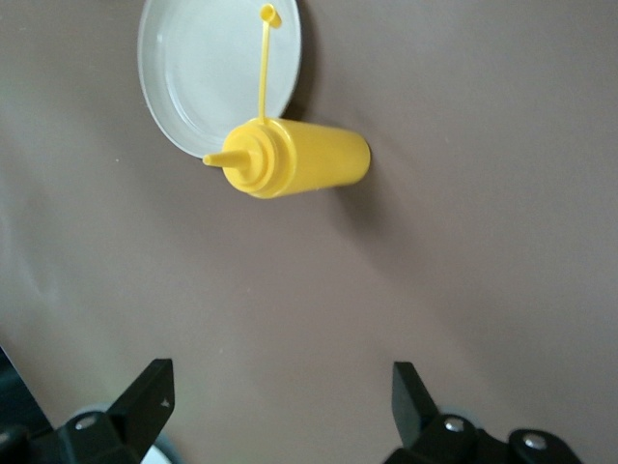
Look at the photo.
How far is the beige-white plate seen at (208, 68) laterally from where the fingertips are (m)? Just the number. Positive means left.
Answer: +0.090
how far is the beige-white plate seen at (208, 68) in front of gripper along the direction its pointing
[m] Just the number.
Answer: 0.232
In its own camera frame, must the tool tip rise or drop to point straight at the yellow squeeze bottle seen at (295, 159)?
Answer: up
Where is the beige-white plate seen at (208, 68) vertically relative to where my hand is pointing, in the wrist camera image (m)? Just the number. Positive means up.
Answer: +0.199
